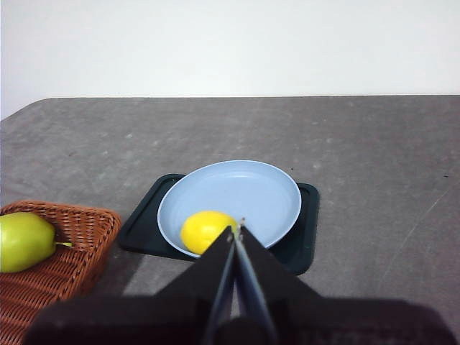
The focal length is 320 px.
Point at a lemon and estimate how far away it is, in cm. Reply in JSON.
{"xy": [205, 230], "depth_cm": 37.6}
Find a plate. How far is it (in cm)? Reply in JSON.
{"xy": [244, 190], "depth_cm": 49.8}
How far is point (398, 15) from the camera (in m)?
0.63
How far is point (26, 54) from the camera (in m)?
0.91
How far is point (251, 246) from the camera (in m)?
0.11
